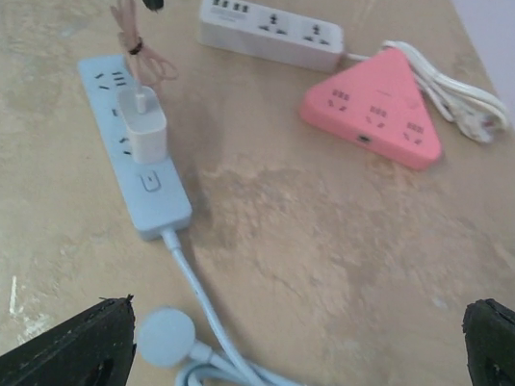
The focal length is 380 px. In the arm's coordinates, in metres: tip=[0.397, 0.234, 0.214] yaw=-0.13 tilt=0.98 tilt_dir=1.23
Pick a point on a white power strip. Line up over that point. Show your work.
White power strip: at (236, 25)
Going straight down, the gripper lands at: (217, 364)
Gap right in the image ≈ -0.015 m (as if seen from straight overhead; perspective puts the point's pixel right of the landing spot)
Gap up in the image ≈ 0.323 m
Image right, in the arm's axes = (cos(yaw), sin(yaw)) = (cos(-0.13), sin(-0.13)) = (0.992, -0.130)
Image up, in the arm's axes = (-sin(yaw), cos(yaw)) = (0.130, 0.992)
Move = gap right × image right + gap up × image up = -0.015 × (0.992, -0.130) + 0.323 × (0.130, 0.992) = (0.027, 0.322) m
New position = tip + move = (0.397, 0.234) + (0.027, 0.322) = (0.424, 0.556) m
Length of the move = √(0.027² + 0.322²) = 0.323 m
Lined up before the move (within 0.02 m)? 0.323 ≥ 0.02, so no
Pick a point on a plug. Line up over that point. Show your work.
Plug: at (140, 109)
Going straight down, the gripper lands at: (217, 364)
Gap right in the image ≈ -0.077 m
Gap up in the image ≈ 0.161 m
Image right, in the arm's axes = (cos(yaw), sin(yaw)) = (cos(-0.13), sin(-0.13)) = (0.992, -0.130)
Image up, in the arm's axes = (-sin(yaw), cos(yaw)) = (0.130, 0.992)
Move = gap right × image right + gap up × image up = -0.077 × (0.992, -0.130) + 0.161 × (0.130, 0.992) = (-0.055, 0.170) m
New position = tip + move = (0.397, 0.234) + (-0.055, 0.170) = (0.342, 0.404) m
Length of the move = √((-0.055)² + 0.170²) = 0.179 m
Lined up before the move (within 0.02 m)? 0.179 ≥ 0.02, so no
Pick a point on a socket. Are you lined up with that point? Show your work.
Socket: at (369, 104)
Going straight down, the gripper lands at: (217, 364)
Gap right in the image ≈ 0.126 m
Gap up in the image ≈ 0.244 m
Image right, in the arm's axes = (cos(yaw), sin(yaw)) = (cos(-0.13), sin(-0.13)) = (0.992, -0.130)
Image up, in the arm's axes = (-sin(yaw), cos(yaw)) = (0.130, 0.992)
Move = gap right × image right + gap up × image up = 0.126 × (0.992, -0.130) + 0.244 × (0.130, 0.992) = (0.157, 0.226) m
New position = tip + move = (0.397, 0.234) + (0.157, 0.226) = (0.554, 0.460) m
Length of the move = √(0.157² + 0.226²) = 0.275 m
Lined up (within 0.02 m)? 0.275 ≥ 0.02, so no
